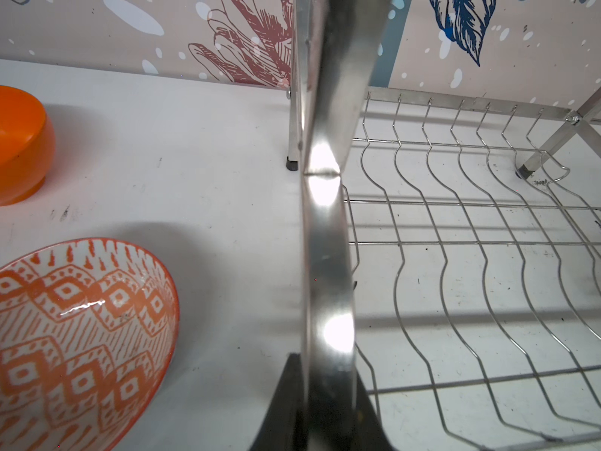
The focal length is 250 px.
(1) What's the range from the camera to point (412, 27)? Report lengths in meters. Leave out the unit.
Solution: 0.348
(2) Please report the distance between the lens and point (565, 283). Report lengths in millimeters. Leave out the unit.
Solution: 237
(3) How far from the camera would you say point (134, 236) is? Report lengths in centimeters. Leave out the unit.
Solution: 23.5
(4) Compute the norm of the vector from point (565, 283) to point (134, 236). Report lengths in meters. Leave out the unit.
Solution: 0.414
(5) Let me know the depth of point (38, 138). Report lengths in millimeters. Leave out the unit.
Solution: 213
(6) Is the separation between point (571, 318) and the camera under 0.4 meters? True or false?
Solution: true
